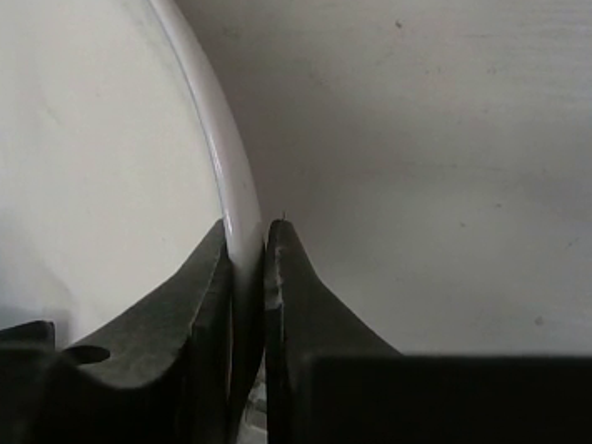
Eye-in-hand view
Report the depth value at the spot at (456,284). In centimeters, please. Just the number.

22.2

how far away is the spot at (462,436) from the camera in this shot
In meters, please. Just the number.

0.033

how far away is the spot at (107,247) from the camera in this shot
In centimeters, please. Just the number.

23.2

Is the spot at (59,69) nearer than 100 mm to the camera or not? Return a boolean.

false

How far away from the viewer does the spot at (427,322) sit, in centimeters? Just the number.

23.4

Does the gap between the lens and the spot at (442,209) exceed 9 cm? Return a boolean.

true

